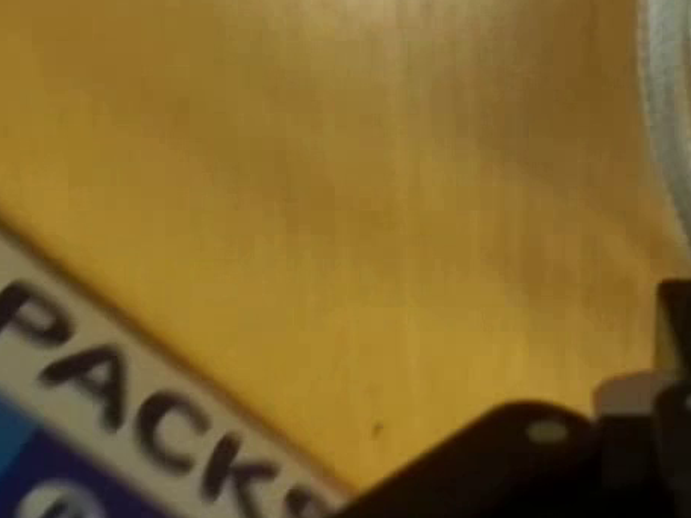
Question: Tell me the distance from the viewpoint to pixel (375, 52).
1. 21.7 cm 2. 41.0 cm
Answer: 1

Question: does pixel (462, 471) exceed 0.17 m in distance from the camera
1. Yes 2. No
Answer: 2

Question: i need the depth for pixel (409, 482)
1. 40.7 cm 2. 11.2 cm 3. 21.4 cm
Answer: 2

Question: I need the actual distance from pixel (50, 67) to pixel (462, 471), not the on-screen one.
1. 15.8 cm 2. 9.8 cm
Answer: 1

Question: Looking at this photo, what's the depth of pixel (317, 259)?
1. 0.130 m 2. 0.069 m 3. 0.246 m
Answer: 3

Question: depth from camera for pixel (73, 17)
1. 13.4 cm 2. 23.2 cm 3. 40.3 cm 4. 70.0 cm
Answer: 2

